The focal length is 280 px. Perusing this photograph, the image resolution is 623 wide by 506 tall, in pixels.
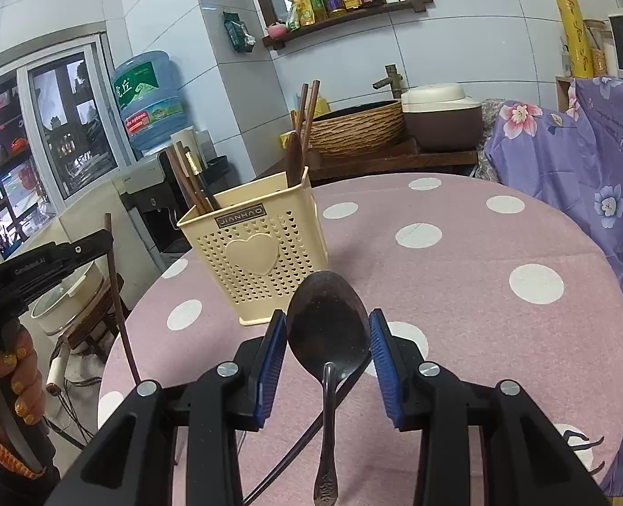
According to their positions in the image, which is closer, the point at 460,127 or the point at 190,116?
the point at 460,127

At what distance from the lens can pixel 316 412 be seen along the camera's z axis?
0.217 metres

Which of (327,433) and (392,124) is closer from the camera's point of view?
(327,433)

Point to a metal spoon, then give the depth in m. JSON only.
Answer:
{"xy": [327, 334], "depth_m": 0.114}

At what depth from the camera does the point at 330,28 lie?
0.924m

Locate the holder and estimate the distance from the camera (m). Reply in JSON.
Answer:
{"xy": [255, 262], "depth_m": 0.287}

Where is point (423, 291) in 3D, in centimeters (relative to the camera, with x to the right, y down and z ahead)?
(12.8, 4.5, 29.8)

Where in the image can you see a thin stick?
[121,322]

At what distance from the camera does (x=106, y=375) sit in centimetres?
32.3

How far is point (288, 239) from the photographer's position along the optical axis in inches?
10.81

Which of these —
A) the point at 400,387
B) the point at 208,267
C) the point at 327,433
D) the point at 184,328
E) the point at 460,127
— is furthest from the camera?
the point at 460,127

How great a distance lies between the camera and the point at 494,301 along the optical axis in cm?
24.5

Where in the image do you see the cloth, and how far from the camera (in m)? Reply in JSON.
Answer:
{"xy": [485, 316], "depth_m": 0.236}

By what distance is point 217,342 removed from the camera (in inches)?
13.07

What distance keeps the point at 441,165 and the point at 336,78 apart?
696 millimetres

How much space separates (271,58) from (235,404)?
142.6 centimetres

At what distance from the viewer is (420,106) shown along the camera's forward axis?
0.619 metres

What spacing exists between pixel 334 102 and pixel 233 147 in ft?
1.670

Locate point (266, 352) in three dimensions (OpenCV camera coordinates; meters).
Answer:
(-0.015, 0.032, 0.086)

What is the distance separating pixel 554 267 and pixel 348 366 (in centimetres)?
30.5

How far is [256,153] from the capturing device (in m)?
1.057
